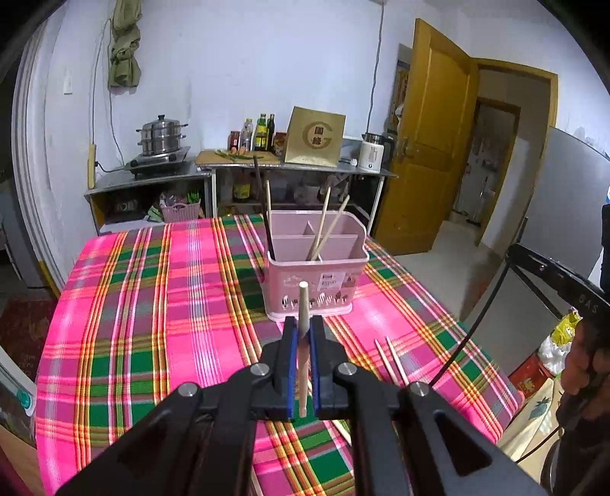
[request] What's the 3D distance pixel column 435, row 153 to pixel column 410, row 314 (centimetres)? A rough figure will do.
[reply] ~161cm
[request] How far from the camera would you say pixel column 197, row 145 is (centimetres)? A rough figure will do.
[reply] ~129cm
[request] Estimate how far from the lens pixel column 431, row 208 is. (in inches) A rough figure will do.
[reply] ~70in
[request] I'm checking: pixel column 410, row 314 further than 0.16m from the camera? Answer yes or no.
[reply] yes
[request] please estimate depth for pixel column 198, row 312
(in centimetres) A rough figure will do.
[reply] ~35cm
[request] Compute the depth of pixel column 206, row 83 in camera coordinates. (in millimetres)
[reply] ~1068mm
